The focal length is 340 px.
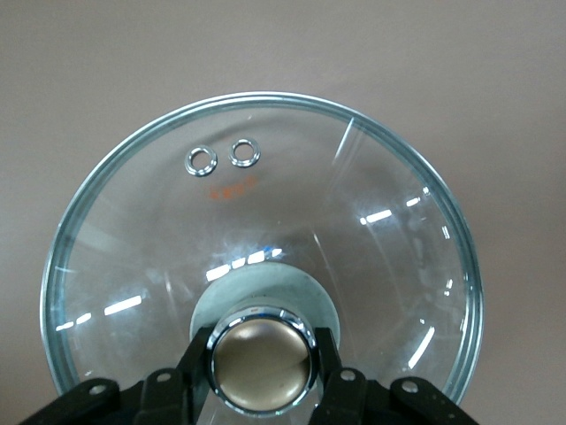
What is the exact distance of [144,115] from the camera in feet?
0.79

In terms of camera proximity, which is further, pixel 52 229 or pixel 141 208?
pixel 52 229

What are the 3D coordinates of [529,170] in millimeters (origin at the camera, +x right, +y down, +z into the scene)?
(177, -33, 247)

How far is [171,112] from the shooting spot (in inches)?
7.19

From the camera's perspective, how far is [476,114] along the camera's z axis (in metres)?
0.24

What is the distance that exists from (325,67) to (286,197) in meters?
0.10

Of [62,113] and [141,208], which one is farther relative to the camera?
[62,113]

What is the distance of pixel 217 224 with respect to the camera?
195 millimetres

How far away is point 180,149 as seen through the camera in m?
0.19

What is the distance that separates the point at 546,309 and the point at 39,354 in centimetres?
40.3

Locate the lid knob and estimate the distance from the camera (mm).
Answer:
(262,358), 133 mm

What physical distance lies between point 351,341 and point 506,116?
190mm

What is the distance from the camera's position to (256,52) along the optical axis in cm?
23.2

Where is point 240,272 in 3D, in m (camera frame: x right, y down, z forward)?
(-0.022, 0.027, 0.164)

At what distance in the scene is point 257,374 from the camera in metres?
0.13

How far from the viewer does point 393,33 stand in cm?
23.0

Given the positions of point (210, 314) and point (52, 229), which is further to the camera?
point (52, 229)

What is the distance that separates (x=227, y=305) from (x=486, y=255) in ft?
0.68
